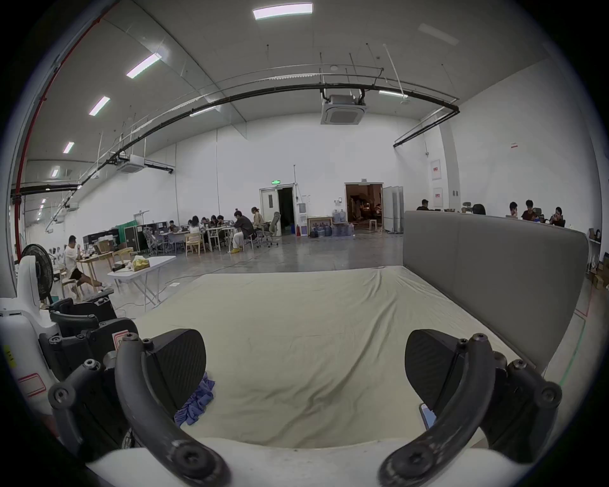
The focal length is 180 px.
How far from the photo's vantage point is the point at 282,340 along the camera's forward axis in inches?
28.56

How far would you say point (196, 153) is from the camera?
267.78 inches

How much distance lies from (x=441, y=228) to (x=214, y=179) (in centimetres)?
823.0

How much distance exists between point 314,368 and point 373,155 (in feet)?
26.206

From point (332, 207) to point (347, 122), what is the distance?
3661mm

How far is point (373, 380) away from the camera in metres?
0.457

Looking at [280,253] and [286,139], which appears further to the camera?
[286,139]

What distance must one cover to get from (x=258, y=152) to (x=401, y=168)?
619.9 centimetres

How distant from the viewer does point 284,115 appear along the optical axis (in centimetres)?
646.8

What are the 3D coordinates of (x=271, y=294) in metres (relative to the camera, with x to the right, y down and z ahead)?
(-0.225, 0.348, 1.197)

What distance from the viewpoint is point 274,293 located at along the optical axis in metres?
1.216

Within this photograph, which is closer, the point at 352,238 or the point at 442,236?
the point at 442,236

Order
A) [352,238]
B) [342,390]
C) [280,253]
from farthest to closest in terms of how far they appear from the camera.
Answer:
[352,238] > [280,253] > [342,390]

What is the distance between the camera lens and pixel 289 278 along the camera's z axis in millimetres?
1490

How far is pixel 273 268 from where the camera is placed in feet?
11.398

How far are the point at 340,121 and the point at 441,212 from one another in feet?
13.464

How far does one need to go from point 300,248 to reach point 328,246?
817 millimetres

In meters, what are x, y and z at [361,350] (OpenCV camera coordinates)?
(0.226, 0.423, 0.612)

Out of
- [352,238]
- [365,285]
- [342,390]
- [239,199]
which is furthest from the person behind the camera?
[239,199]

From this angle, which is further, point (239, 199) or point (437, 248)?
point (239, 199)

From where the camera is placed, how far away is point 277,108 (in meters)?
5.822

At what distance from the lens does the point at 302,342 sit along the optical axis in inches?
27.77

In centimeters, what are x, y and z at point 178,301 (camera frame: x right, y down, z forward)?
(-92.1, 42.2, 106.5)
